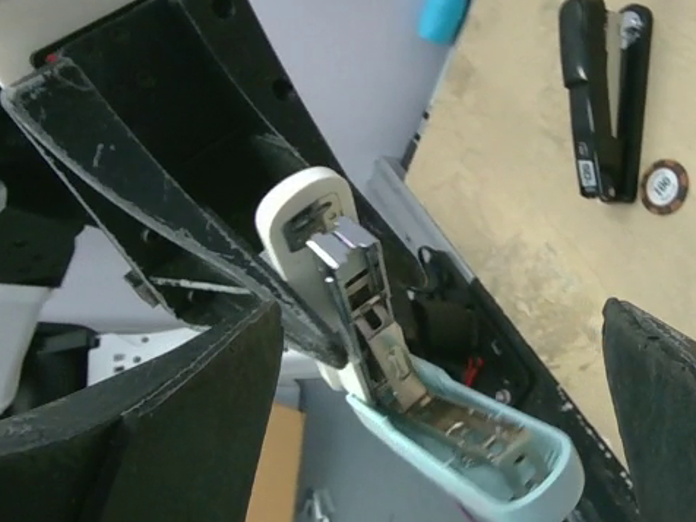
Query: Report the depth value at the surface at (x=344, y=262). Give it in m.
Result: From the viewpoint of this photo, the surface at (x=344, y=262) is 0.178 meters away.
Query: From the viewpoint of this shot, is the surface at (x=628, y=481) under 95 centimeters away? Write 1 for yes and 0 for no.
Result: 1
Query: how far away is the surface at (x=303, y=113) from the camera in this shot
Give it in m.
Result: Looking through the camera, the surface at (x=303, y=113) is about 0.220 meters away.
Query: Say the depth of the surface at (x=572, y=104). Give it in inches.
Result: The surface at (x=572, y=104) sits 17.4 inches from the camera.
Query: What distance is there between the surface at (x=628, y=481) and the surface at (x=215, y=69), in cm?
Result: The estimated distance from the surface at (x=215, y=69) to the surface at (x=628, y=481) is 39.4 centimeters.
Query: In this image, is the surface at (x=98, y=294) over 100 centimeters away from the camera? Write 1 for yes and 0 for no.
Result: 0
